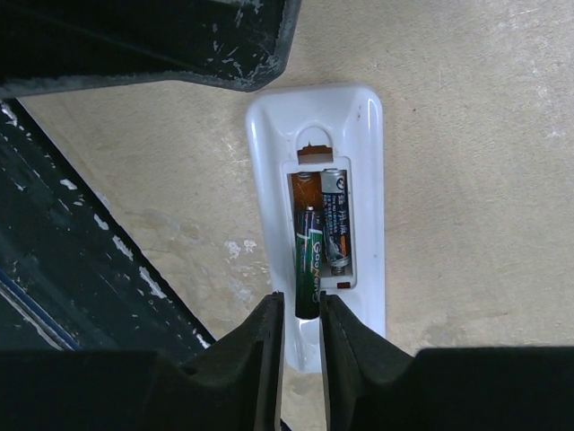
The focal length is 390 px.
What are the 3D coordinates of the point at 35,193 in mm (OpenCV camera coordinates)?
(-108, -9, 172)

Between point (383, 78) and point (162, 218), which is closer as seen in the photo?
point (383, 78)

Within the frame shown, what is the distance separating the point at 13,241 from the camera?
0.183 m

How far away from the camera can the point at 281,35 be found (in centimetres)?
8.0

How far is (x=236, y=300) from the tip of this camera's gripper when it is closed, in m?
0.056

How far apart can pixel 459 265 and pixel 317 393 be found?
108mm

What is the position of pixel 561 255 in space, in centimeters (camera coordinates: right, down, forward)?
(12.5, 1.8, 16.8)

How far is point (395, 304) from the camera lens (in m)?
0.186

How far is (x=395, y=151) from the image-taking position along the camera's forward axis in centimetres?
15.4

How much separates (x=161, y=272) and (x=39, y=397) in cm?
16.2

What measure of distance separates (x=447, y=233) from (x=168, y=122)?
0.126m

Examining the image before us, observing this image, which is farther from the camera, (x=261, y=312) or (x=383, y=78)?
(x=383, y=78)

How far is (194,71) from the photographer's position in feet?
0.268

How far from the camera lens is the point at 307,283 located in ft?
0.484

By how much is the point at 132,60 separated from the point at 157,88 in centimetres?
8.7

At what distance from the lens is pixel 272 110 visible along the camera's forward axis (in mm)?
134

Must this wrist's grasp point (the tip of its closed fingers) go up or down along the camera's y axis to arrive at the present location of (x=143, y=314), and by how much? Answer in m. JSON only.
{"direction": "down", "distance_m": 0.021}

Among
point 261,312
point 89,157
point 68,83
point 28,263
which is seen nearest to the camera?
point 68,83

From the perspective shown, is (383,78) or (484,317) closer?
(383,78)

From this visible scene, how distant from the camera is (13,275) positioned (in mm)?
191

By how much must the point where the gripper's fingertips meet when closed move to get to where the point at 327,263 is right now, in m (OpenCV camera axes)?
(0.011, -0.009, 0.010)

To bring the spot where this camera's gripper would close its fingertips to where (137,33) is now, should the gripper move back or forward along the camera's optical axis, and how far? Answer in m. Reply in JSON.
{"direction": "back", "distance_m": 0.079}

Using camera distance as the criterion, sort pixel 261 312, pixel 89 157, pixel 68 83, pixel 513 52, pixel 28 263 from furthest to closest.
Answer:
pixel 28 263
pixel 89 157
pixel 513 52
pixel 261 312
pixel 68 83

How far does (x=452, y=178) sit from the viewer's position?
157 millimetres

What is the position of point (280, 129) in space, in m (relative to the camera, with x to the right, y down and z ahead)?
(-0.002, -0.029, 0.134)

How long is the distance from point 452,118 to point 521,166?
1.44 inches

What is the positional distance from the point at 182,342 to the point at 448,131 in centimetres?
16.3
